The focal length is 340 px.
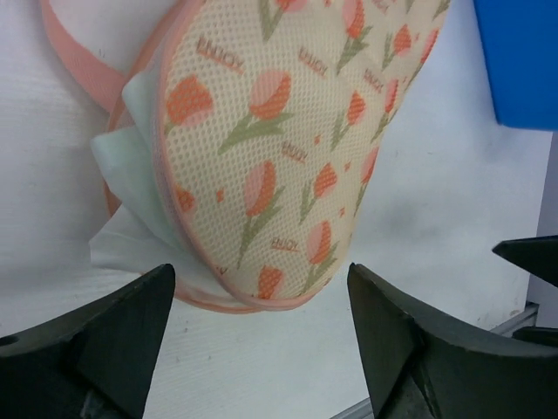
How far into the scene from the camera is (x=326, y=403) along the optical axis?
332 mm

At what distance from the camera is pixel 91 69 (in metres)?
0.17

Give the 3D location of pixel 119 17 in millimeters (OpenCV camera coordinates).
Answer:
(-84, -108, 181)

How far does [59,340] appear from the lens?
74 millimetres

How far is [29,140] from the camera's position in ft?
0.55

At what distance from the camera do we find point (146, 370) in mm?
118

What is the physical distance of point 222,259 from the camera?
16.3 centimetres

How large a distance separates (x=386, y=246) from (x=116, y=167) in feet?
0.90

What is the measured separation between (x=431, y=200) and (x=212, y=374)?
0.954 feet

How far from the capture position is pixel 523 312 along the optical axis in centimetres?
63.8

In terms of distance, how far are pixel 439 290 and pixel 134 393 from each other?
1.345ft

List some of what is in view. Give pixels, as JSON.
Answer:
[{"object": "laundry bag", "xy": [288, 148]}]

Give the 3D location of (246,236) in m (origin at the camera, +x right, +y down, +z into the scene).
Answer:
(-0.016, 0.008, 0.168)

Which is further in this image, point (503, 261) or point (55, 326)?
point (503, 261)

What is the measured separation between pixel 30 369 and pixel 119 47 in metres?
0.17

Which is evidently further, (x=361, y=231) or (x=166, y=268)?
(x=361, y=231)

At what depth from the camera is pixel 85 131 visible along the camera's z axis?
7.08 inches

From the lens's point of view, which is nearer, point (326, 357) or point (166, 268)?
point (166, 268)
